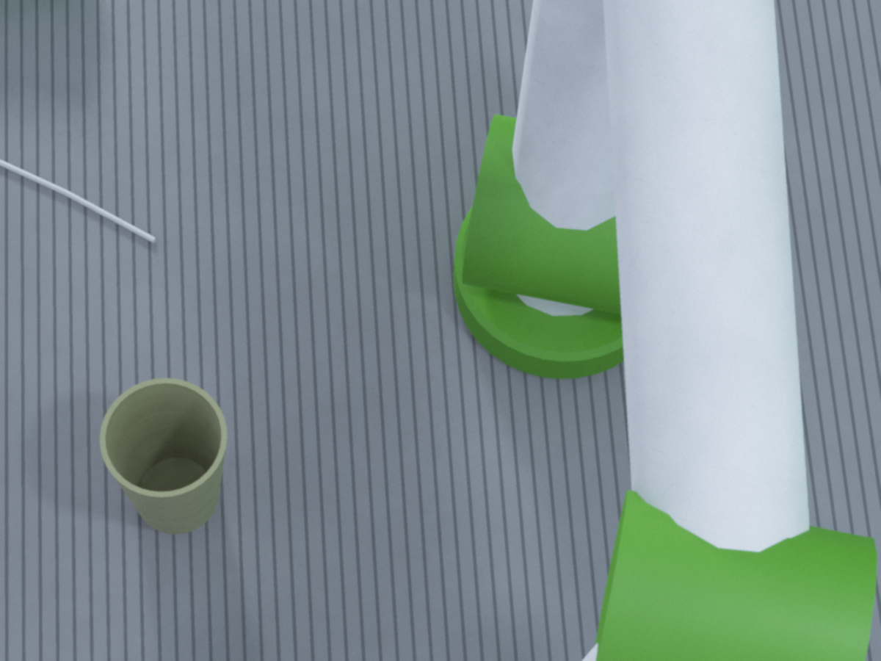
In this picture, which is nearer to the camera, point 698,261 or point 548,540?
point 698,261

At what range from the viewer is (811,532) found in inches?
40.61

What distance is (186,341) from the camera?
1.459 m

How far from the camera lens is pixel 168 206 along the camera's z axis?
149.3cm

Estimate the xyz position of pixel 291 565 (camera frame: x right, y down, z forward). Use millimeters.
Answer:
(-84, 133, 1407)

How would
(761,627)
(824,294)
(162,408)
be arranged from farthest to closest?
(824,294)
(162,408)
(761,627)

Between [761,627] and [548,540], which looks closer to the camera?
[761,627]

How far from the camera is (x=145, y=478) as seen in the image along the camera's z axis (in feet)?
4.662

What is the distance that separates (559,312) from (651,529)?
1.390ft

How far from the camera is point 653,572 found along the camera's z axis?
3.288 feet

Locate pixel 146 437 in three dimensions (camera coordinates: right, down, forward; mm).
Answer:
(-164, 60, 1393)

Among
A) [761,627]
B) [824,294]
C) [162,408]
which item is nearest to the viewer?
[761,627]

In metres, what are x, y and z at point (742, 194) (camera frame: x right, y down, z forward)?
(0.125, -0.056, 1.033)

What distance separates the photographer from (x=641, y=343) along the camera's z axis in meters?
1.039

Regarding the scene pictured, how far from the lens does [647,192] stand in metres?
1.041

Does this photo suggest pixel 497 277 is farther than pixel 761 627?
Yes

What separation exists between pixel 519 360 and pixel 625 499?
1.284ft

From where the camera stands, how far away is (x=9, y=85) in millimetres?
1523

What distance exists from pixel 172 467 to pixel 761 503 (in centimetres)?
49.7

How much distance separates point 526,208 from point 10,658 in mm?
379

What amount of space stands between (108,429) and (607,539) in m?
0.291

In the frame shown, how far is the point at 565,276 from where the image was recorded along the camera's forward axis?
4.469ft

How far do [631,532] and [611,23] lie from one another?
8.69 inches
